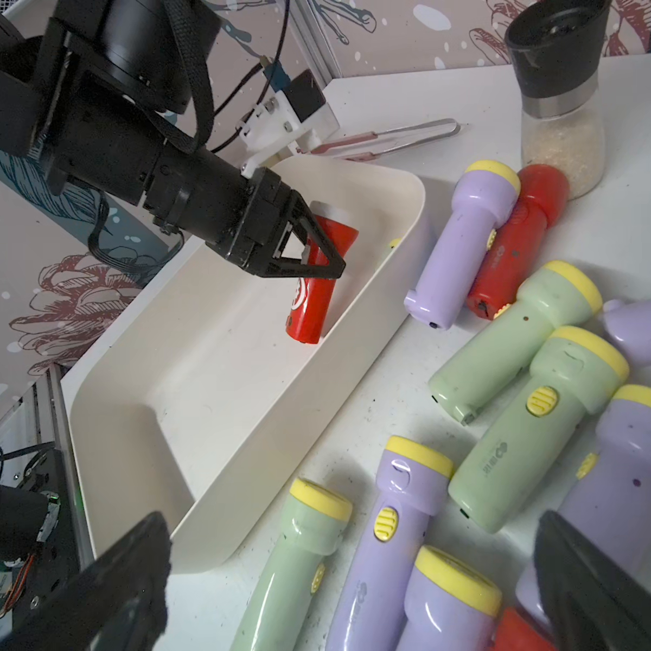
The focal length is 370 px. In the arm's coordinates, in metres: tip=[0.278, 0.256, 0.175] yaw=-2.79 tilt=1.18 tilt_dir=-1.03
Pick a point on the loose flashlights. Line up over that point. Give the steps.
Loose flashlights: at (533, 394)
Where the gripper would land: (456, 581)
Offset right in the picture ~ 0.059 m
Offset up in the picture ~ 0.084 m
Picture right, in the arm's axes = (cos(yaw), sin(yaw)) = (cos(-2.79), sin(-2.79)) = (-0.939, -0.344)
Picture up, in the arm's axes = (-sin(yaw), cos(yaw)) = (0.344, -0.939)
Move = offset right * picture right + offset up * picture up = 0.059 * (-0.939, -0.344) + 0.084 * (0.344, -0.939) = (-0.027, -0.099) m
New position = tip + move = (0.278, 0.256) + (-0.027, -0.099) = (0.251, 0.157) m
Length of the move = sqrt((-0.027)**2 + (-0.099)**2) = 0.103 m
Lined up to begin with (within 0.02 m)? 0.103 >= 0.02, so no
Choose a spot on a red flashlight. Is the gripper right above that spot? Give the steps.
Red flashlight: at (314, 293)
Where the gripper would land: (456, 581)
Offset right in the picture ~ -0.092 m
Offset up in the picture ~ 0.206 m
Picture right, in the arm's axes = (cos(yaw), sin(yaw)) = (cos(-2.79), sin(-2.79)) = (-0.939, -0.344)
Picture up, in the arm's axes = (-sin(yaw), cos(yaw)) = (0.344, -0.939)
Move = offset right * picture right + offset up * picture up = -0.092 * (-0.939, -0.344) + 0.206 * (0.344, -0.939) = (0.157, -0.162) m
New position = tip + move = (0.278, 0.256) + (0.157, -0.162) = (0.435, 0.094) m
Length of the move = sqrt(0.157**2 + (-0.162)**2) = 0.226 m
Lined up (within 0.02 m)? 0.226 >= 0.02, so no
